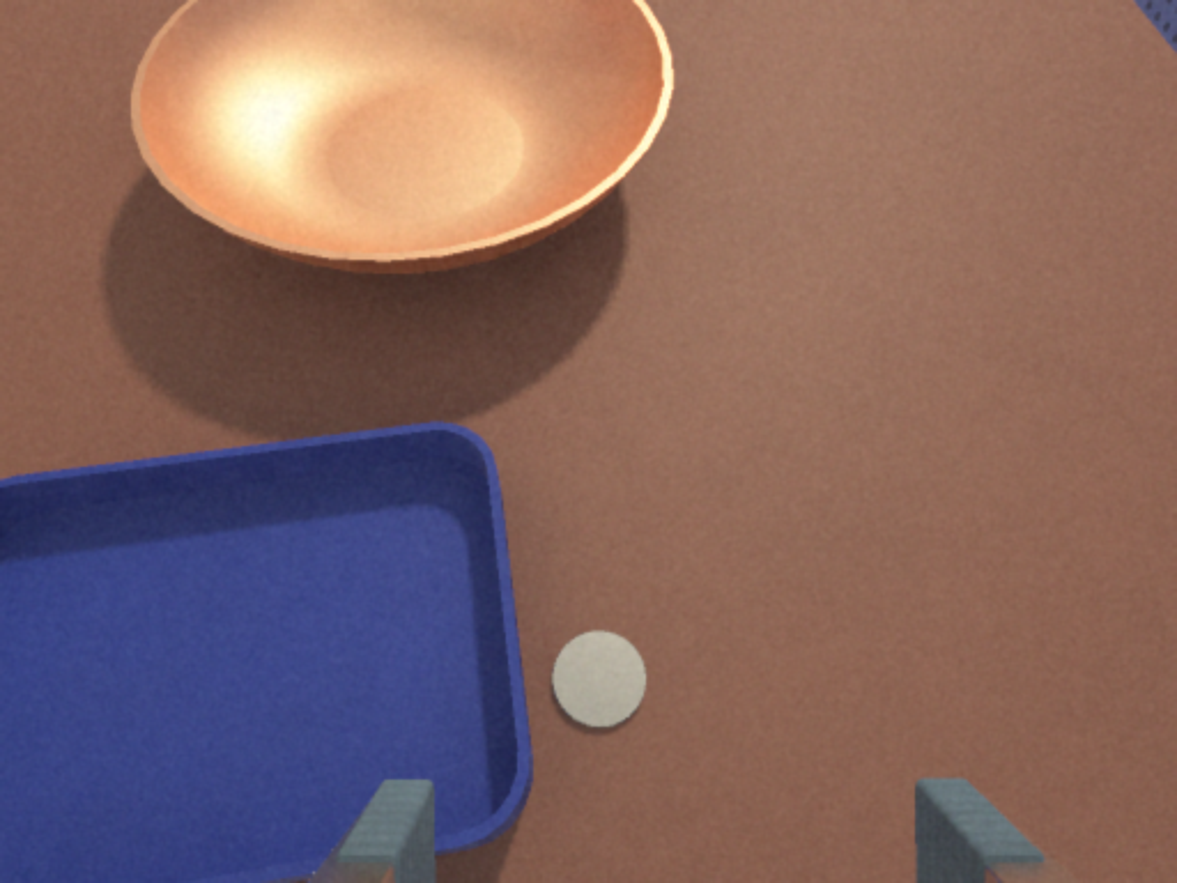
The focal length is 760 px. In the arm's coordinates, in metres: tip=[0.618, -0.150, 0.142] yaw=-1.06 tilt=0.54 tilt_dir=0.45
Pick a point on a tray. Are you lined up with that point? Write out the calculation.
Tray: pixel (254, 656)
Where the gripper would land: (642, 852)
Gap right in the image: about -0.106 m
Gap up in the image: about 0.047 m
Image right, in the arm's axes = (cos(yaw), sin(yaw)) = (cos(-1.06), sin(-1.06)) = (0.489, -0.872)
Image up, in the arm's axes = (-sin(yaw), cos(yaw)) = (0.872, 0.489)
Move = gap right * image right + gap up * image up = -0.106 * (0.489, -0.872) + 0.047 * (0.872, 0.489) = (-0.011, 0.115) m
Goal = tip + move = (0.618, -0.150) + (-0.011, 0.115) = (0.607, -0.035) m
Distance to move = sqrt((-0.011)^2 + 0.115^2) = 0.116 m
Lined up (within 0.02 m)? 0.116 >= 0.02, so no
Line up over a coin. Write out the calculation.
Coin: pixel (598, 679)
Where the gripper would land: (642, 852)
Gap right in the image: about -0.011 m
Gap up in the image: about 0.042 m
Image right, in the arm's axes = (cos(yaw), sin(yaw)) = (cos(-1.06), sin(-1.06)) = (0.489, -0.872)
Image up, in the arm's axes = (-sin(yaw), cos(yaw)) = (0.872, 0.489)
Move = gap right * image right + gap up * image up = -0.011 * (0.489, -0.872) + 0.042 * (0.872, 0.489) = (0.031, 0.030) m
Goal = tip + move = (0.618, -0.150) + (0.031, 0.030) = (0.649, -0.120) m
Distance to move = sqrt(0.031^2 + 0.030^2) = 0.043 m
Lined up to begin with (within 0.02 m)? 0.043 >= 0.02, so no
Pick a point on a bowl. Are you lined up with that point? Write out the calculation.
Bowl: pixel (398, 123)
Where the gripper would land: (642, 852)
Gap right in the image: about -0.094 m
Gap up in the image: about 0.267 m
Image right, in the arm's axes = (cos(yaw), sin(yaw)) = (cos(-1.06), sin(-1.06)) = (0.489, -0.872)
Image up, in the arm's axes = (-sin(yaw), cos(yaw)) = (0.872, 0.489)
Move = gap right * image right + gap up * image up = -0.094 * (0.489, -0.872) + 0.267 * (0.872, 0.489) = (0.187, 0.213) m
Goal = tip + move = (0.618, -0.150) + (0.187, 0.213) = (0.805, 0.063) m
Distance to move = sqrt(0.187^2 + 0.213^2) = 0.283 m
Lined up (within 0.02 m)? 0.283 >= 0.02, so no
